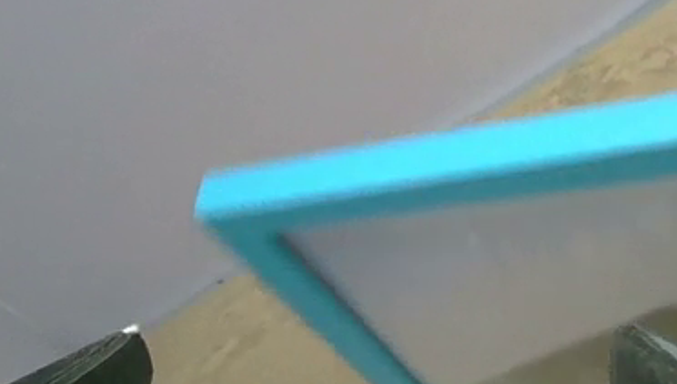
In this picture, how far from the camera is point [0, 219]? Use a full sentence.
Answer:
The distance from the camera to point [0, 219] is 68.2 cm.
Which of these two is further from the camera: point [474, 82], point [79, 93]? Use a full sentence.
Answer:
Ranking point [474, 82] and point [79, 93] by depth, the farther comes out as point [474, 82].
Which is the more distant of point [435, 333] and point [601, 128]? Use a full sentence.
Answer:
Ranking point [435, 333] and point [601, 128] by depth, the farther comes out as point [435, 333].
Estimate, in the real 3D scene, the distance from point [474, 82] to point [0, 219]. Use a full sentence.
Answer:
The distance separating point [474, 82] and point [0, 219] is roughly 43.6 cm.
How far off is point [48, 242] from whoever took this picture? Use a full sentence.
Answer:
Point [48, 242] lies at roughly 71.1 cm from the camera.
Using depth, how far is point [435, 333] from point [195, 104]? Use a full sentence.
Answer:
A string stretched from point [435, 333] to point [195, 104] would measure 36.2 cm.
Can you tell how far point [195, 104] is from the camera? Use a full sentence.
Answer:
Point [195, 104] sits 67.4 cm from the camera.
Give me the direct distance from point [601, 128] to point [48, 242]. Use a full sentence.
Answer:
Point [48, 242] lies at a distance from point [601, 128] of about 57.6 cm.
